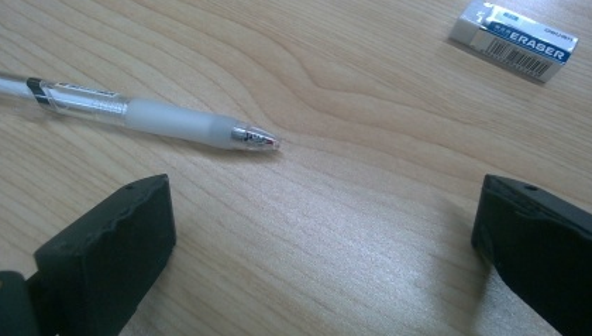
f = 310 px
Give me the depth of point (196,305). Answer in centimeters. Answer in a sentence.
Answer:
Seen from the camera, point (196,305) lies at a depth of 8.8 cm.
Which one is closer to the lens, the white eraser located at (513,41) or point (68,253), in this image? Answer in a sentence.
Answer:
Of the white eraser located at (513,41) and point (68,253), the camera is closer to point (68,253).
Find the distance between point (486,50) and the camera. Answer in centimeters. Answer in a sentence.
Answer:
In camera coordinates, point (486,50) has a depth of 12.9 cm.
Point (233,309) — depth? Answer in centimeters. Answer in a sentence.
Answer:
In camera coordinates, point (233,309) has a depth of 8.8 cm.
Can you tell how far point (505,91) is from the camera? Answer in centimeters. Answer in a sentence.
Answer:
Relative to the camera, point (505,91) sits at a depth of 12.3 cm.
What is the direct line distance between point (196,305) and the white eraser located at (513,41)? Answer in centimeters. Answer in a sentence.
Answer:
As the crow flies, point (196,305) to the white eraser located at (513,41) is 14.9 cm.
